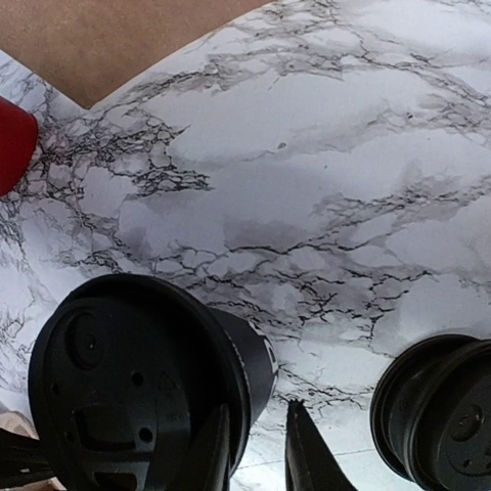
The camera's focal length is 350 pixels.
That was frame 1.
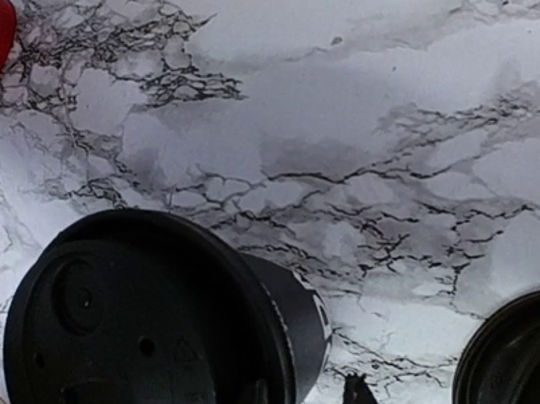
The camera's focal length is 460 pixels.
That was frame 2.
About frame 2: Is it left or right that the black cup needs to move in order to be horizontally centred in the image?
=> Right
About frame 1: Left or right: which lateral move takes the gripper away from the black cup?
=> Right
